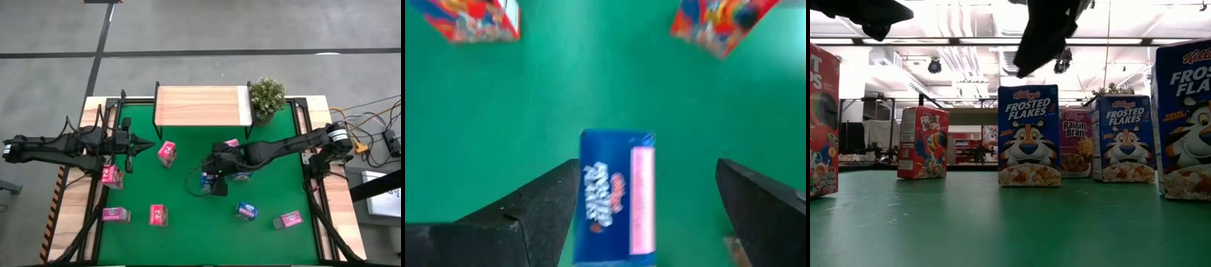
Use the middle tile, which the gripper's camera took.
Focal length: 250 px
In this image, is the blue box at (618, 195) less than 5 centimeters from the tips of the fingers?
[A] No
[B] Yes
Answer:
B
